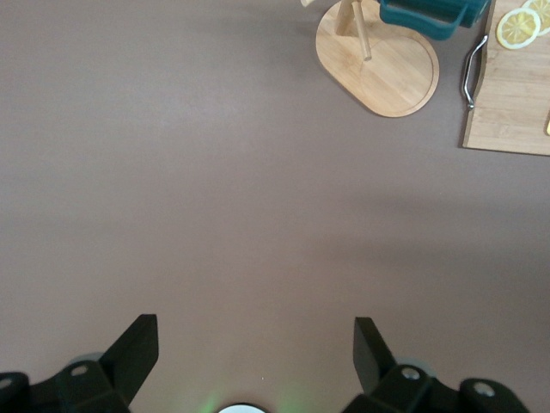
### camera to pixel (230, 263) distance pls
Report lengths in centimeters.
about 63.2 cm

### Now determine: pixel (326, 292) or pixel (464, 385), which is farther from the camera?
pixel (326, 292)

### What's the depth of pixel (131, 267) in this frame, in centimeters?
about 64.5 cm

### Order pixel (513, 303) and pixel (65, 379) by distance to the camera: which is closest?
pixel (65, 379)

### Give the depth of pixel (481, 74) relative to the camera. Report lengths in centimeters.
about 53.6 cm

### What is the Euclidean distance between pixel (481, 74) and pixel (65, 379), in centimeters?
about 64.8 cm

